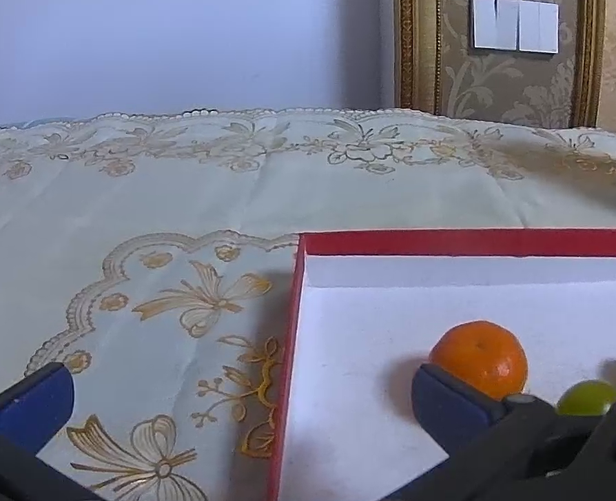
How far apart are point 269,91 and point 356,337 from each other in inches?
27.74

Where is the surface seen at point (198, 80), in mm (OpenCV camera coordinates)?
(-188, -298, 852)

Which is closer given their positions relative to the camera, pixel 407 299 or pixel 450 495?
pixel 450 495

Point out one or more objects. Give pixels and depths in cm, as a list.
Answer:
- tangerine (480, 360): 19.0 cm
- red-rimmed tray (499, 242): 28.1 cm

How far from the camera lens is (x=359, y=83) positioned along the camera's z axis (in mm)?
886

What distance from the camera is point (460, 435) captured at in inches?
4.32

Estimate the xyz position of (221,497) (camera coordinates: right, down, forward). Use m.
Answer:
(-0.030, 0.093, 0.176)

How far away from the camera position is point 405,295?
28.4 centimetres

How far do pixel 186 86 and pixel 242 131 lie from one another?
37.8cm

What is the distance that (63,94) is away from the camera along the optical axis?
2.719 feet

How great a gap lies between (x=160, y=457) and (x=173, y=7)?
79.3 centimetres

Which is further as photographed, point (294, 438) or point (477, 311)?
point (477, 311)

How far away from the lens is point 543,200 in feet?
1.286

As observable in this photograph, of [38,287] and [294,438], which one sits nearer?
[294,438]

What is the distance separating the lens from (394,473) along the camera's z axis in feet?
0.611

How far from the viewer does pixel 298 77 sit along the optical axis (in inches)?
34.23

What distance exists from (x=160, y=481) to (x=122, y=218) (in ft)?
0.794

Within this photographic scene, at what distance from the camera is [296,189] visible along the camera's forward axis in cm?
41.0
